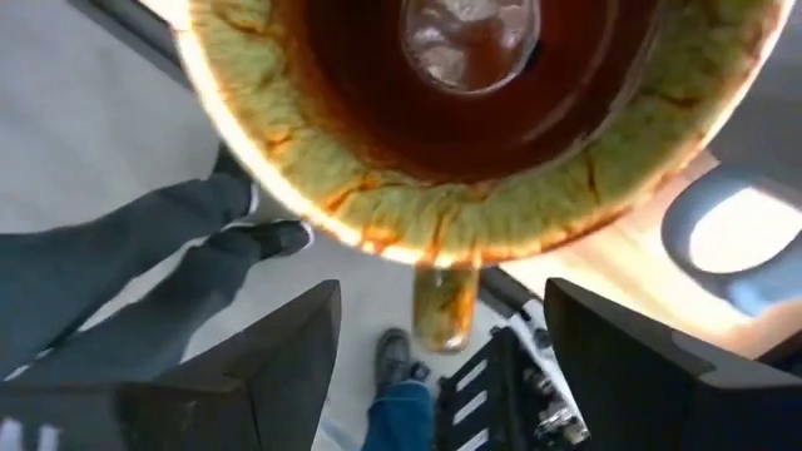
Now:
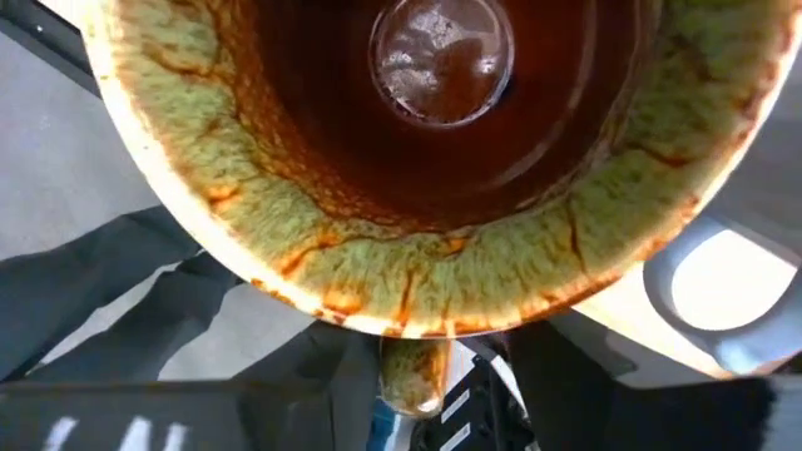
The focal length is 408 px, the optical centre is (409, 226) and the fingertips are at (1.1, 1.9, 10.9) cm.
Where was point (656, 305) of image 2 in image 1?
[674, 259]
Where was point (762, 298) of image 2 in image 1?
[772, 243]
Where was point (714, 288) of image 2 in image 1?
[732, 243]
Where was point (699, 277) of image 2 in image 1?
[718, 231]
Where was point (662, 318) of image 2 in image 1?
[679, 270]
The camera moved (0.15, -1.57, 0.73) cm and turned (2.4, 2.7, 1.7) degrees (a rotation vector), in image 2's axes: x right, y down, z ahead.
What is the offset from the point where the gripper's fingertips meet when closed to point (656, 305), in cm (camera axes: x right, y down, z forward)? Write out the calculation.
In image 1: (674, 259)
Lens distortion: small
With the camera's turn undone = (674, 259) rotated by (-2.4, -2.7, -1.7) degrees = (649, 268)
Parallax in y = 268 - 305 = -37 px
Pixels from centre = 268 - 226 = 42 px
Depth = (focal length · move down - pixels from centre · move ahead) / parallax = (408 · (-1.57) - 42 · 0.73) / (-37) = (-640.56 - 30.66) / (-37) = -671.22 / (-37) = 18.1 cm
Right of the camera = (x - centre x) · depth / focal length = (656 - 409) · 18.1 / 408 = 11.0 cm
Down from the camera = (y - centre y) · depth / focal length = (305 - 226) · 18.1 / 408 = 3.5 cm
From the fingertips = (right, down, depth) - fingertips = (11.0, 3.5, 18.1) - (1.1, 1.9, 10.9) = (9.9, 1.6, 7.2) cm
Is that point where the fingertips would close? no
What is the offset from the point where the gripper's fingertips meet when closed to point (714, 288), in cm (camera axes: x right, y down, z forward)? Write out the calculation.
In image 1: (732, 243)
Lens distortion: small
With the camera's turn undone = (732, 243) rotated by (-2.4, -2.7, -1.7) degrees = (703, 250)
Parallax in y = 250 - 288 = -38 px
Pixels from centre = 250 - 226 = 24 px
Depth = (focal length · move down - pixels from centre · move ahead) / parallax = (408 · (-1.57) - 24 · 0.73) / (-38) = (-640.56 - 17.52) / (-38) = -658.08 / (-38) = 17.3 cm
Right of the camera ≈ 13.1 cm
Down from the camera ≈ 2.7 cm
From the fingertips = (right, down, depth) - fingertips = (13.1, 2.7, 17.3) - (1.1, 1.9, 10.9) = (12.0, 0.8, 6.4) cm
Is that point where the fingertips would close? no
